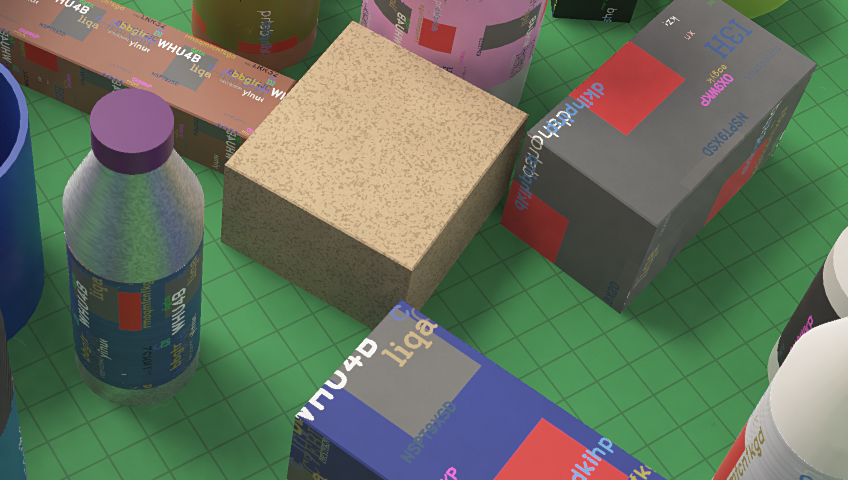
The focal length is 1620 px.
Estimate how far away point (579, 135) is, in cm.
73.2
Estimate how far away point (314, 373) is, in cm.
72.6
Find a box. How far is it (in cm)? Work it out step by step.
Pixel: (370, 176)
Edges: (301, 288), (431, 63)
Size in pixels = √((431 - 301)² + (288 - 63)²) = 260 px
Real size ≈ 12.1 cm
Depth = focal length × real size / size in pixels = 1620 × 12.1 / 260 = 75.4 cm
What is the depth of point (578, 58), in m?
0.857
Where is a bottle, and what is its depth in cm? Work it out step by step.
Pixel: (134, 254)
Edges: (66, 247), (202, 247)
Size in pixels = 202 - 66 = 136 px
Real size ≈ 5.2 cm
Depth = focal length × real size / size in pixels = 1620 × 5.2 / 136 = 61.9 cm
